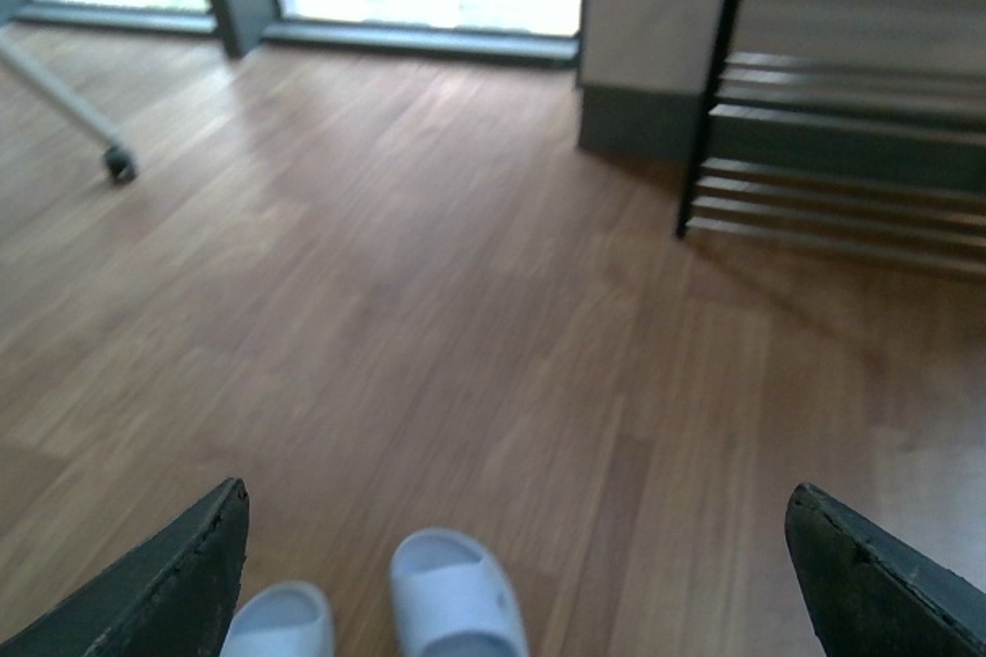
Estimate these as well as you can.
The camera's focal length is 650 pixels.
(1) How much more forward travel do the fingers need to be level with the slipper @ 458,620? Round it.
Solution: 0.26 m
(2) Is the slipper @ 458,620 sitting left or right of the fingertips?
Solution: left
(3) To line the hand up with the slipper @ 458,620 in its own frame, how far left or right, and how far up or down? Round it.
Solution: left: 0.01 m, down: 0.36 m
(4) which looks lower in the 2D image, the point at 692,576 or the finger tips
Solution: the point at 692,576
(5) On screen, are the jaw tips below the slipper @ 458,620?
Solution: no
